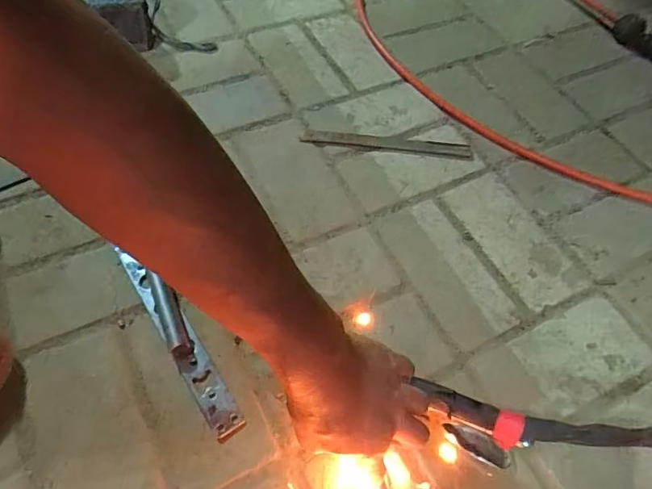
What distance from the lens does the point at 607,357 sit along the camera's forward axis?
49.4 cm

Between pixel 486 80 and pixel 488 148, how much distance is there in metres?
0.158

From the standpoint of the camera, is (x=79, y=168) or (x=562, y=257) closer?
(x=79, y=168)

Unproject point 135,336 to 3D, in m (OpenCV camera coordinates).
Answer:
(-0.194, 0.094, 0.476)

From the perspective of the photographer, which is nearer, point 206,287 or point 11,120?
point 11,120

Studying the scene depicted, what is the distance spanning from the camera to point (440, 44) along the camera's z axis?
766 mm

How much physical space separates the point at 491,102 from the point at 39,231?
0.630 meters

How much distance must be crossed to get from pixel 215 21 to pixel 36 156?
0.657 meters

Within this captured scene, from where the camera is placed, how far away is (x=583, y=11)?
0.848 metres

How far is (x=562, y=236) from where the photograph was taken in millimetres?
574

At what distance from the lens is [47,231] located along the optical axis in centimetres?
52.8

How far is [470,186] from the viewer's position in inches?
24.13

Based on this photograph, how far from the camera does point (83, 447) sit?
1.364 feet

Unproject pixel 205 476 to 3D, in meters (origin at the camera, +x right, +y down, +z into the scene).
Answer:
(-0.106, 0.203, 0.410)

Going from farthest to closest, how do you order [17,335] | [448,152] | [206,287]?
1. [448,152]
2. [17,335]
3. [206,287]

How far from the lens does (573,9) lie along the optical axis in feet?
2.796

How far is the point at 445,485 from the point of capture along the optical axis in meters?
0.420

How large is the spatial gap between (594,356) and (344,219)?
0.309m

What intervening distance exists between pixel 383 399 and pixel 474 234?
30.6cm

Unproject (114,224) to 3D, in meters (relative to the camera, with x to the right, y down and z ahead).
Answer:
(-0.101, -0.009, 0.223)

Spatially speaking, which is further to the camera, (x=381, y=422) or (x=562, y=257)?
(x=562, y=257)

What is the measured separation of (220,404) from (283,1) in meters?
0.680

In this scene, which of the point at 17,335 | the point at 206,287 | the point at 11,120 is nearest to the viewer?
the point at 11,120
